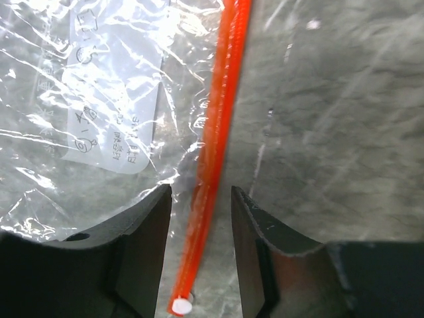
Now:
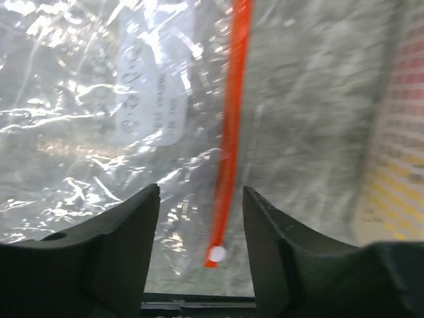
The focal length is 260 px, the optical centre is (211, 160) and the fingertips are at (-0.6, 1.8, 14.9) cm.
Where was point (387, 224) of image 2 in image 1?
out of view
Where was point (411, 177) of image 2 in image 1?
out of view
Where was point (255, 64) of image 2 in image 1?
[254, 90]
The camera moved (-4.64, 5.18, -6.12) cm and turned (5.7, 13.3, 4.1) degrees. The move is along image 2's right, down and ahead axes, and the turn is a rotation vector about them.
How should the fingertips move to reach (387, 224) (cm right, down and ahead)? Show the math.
In image 1: out of view, so can't triangulate
Depth ~ 18.6 cm
Right of the camera ~ 12.8 cm
Down from the camera ~ 4.7 cm
From the fingertips = (right, down, depth) - fingertips = (12.8, 4.7, 18.6) - (-0.6, 1.8, 14.9) = (13.4, 2.9, 3.7) cm
If I closed now, would that point be between the fingertips? no
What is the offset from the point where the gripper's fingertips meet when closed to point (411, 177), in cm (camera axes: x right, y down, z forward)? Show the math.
In image 1: out of view, so can't triangulate
Depth ~ 16.5 cm
Right of the camera ~ 12.9 cm
Down from the camera ~ 1.1 cm
From the fingertips = (right, down, depth) - fingertips = (12.9, 1.1, 16.5) - (-0.6, 1.8, 14.9) = (13.5, -0.7, 1.6) cm
If I closed now, would that point be between the fingertips? no
